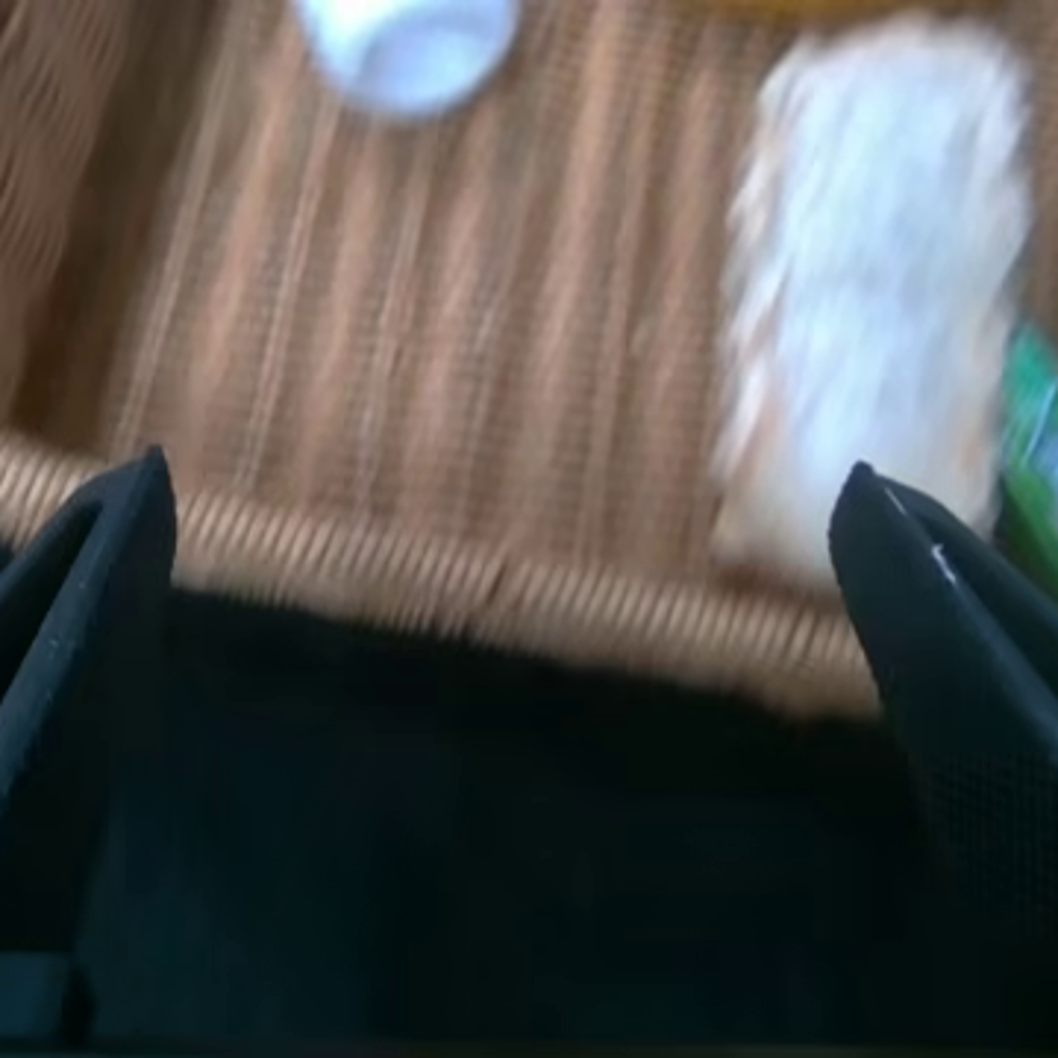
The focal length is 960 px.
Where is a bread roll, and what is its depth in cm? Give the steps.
Pixel: (886, 195)
Edges: (726, 288), (1015, 314)
Span in the image = √((1015 − 726)² + (314 − 288)²) = 290 px
Real span ≈ 5.9 cm
Depth = focal length × real span ÷ span in the image = 960 × 5.9 ÷ 290 = 19.5 cm
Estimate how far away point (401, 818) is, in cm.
22.5
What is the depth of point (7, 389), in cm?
22.8
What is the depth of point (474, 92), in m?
0.26
